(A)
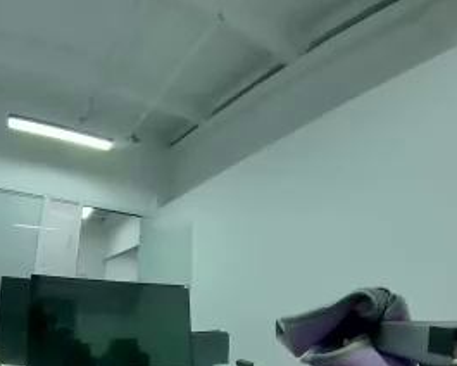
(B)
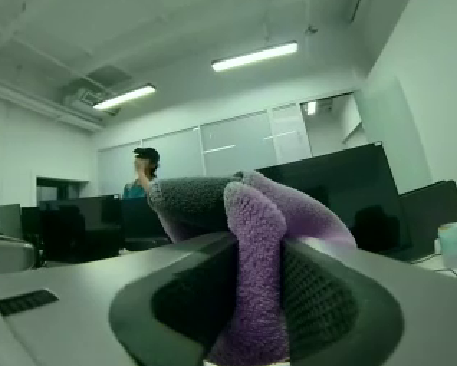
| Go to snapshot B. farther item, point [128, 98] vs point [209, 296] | point [128, 98] |
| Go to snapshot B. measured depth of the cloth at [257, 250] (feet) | 0.3 |
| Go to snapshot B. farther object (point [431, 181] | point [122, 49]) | point [122, 49] |
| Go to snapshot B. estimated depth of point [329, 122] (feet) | 11.4 |
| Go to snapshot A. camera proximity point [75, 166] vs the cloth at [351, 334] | cloth at [351, 334] |
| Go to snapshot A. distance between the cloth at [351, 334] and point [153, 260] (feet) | 12.2 |
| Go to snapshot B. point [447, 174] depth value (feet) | 5.1 |
